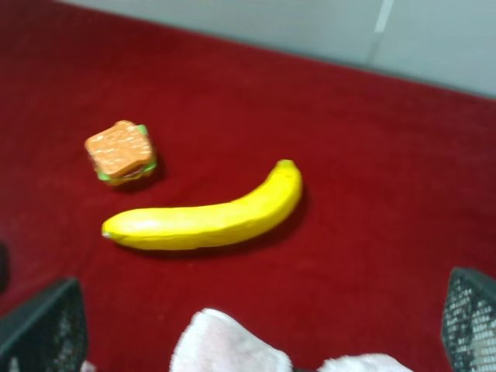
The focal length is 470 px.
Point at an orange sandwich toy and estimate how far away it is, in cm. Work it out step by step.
Position in the image: (120, 151)
Endpoints: (93, 165), (150, 141)
Size in pixels = √((150 − 93)² + (165 − 141)²) = 62 px
True size ≈ 5.7 cm
Distance = focal length × true size / size in pixels = 470 × 5.7 / 62 = 43.2 cm
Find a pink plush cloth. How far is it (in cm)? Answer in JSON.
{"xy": [225, 344], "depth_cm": 31.5}
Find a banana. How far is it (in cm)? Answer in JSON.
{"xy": [210, 217], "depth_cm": 40.7}
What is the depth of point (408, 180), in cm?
47.9
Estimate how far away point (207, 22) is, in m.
0.569
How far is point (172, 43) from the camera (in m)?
0.556
